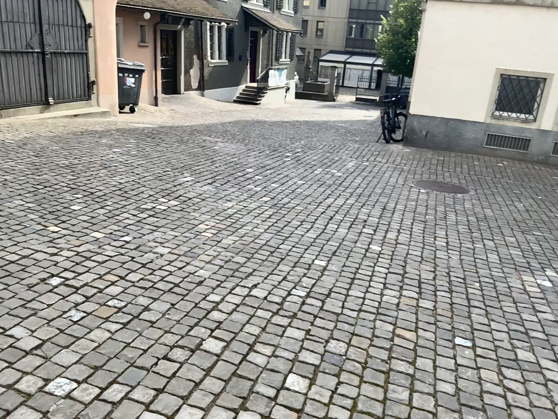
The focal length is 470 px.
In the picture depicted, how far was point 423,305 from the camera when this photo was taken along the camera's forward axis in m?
3.08

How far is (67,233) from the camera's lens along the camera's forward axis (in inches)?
140

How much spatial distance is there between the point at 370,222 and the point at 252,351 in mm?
2704

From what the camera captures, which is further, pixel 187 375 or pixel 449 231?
pixel 449 231

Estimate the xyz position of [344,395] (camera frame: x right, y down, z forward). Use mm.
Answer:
(320, 845, 2131)

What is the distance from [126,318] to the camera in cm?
250

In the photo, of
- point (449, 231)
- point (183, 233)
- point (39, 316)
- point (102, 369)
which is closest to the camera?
point (102, 369)

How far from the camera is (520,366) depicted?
8.28ft

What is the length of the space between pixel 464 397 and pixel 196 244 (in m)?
2.19

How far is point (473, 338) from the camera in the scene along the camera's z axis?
2.75 meters

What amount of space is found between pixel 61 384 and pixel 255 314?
1.09 metres

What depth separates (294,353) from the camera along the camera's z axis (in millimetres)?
2379

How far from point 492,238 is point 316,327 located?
290 cm

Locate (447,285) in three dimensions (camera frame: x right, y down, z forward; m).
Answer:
(1.27, 0.56, 3.45)

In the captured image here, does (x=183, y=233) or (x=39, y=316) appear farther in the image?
(x=183, y=233)

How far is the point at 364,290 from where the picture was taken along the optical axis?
3.19 m

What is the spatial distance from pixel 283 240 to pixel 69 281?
177 centimetres

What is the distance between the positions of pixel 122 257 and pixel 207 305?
87 centimetres

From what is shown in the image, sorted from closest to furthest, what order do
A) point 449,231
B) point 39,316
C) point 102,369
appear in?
point 102,369 < point 39,316 < point 449,231

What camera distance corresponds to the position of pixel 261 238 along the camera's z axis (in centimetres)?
399

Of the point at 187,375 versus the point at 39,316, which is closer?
the point at 187,375

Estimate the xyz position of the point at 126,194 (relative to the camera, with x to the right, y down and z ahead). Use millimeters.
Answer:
(-1513, -158, 4770)

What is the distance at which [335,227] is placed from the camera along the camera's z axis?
4500 mm
